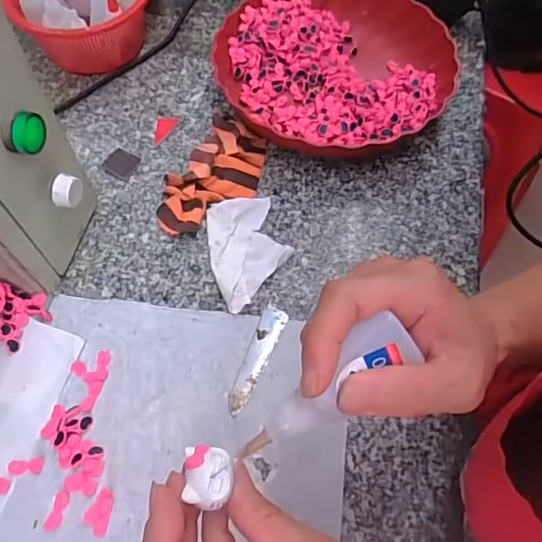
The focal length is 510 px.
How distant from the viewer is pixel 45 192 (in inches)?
15.67

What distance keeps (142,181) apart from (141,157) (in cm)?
3.0

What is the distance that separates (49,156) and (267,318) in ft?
0.705

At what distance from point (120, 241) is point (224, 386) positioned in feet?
0.557

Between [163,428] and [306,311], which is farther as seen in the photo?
[306,311]

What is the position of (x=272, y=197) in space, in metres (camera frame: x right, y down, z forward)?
(0.001, -0.071, 0.494)

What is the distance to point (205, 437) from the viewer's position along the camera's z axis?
0.387 m

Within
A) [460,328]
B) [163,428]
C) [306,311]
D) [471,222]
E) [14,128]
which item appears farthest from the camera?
[471,222]

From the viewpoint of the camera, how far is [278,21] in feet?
1.845

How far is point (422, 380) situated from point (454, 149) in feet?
1.261

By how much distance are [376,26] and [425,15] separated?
0.054m

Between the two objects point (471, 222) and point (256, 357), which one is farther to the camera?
point (471, 222)

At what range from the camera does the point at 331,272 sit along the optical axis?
1.496ft

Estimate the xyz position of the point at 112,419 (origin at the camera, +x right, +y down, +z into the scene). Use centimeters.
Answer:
(-12.3, 11.5, 39.5)

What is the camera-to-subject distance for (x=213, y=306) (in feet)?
1.436

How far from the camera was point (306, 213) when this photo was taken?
0.486 meters

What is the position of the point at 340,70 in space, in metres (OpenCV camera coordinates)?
(0.078, -0.222, 0.565)

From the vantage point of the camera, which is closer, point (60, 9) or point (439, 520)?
point (439, 520)

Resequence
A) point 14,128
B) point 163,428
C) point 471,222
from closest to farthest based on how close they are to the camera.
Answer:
point 14,128
point 163,428
point 471,222

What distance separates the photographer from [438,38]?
53.7cm

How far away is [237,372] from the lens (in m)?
0.411

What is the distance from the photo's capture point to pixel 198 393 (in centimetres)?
40.3

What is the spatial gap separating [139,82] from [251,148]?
0.542 ft
